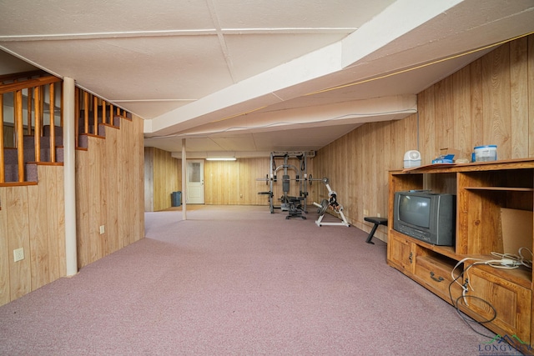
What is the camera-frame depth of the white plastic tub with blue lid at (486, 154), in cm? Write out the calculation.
Edge pixels: (473, 153), (497, 153)
Actual size across the view: about 17.8 cm
Size in pixels = 497 - 473 = 24 px
Focal length: about 190 px
Distance = focal length * actual size / size in pixels = 190 * 17.8 / 24 = 140.9 cm
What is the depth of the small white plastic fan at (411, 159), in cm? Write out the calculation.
Edge pixels: (412, 149), (412, 167)
Actual size across the view: about 20.1 cm
Size in pixels = 167 - 149 = 18 px
Distance = focal length * actual size / size in pixels = 190 * 20.1 / 18 = 212.2 cm
